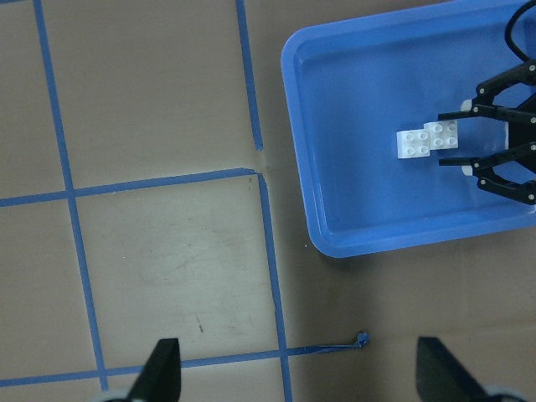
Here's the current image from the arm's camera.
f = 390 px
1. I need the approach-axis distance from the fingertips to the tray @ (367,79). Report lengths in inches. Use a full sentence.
The forward offset of the tray @ (367,79) from the gripper's fingertips along the approach axis is 12.7in.
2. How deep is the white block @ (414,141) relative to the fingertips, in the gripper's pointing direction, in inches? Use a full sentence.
Depth-wise, along the approach, the white block @ (414,141) lies in front of the fingers by 11.9in.
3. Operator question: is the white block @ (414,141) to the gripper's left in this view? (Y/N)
N
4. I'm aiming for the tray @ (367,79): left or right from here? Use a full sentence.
In this image, the tray @ (367,79) sits on the gripper's right.
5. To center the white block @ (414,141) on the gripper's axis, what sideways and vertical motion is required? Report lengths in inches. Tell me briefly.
Go 6.1in right and 3.8in up.
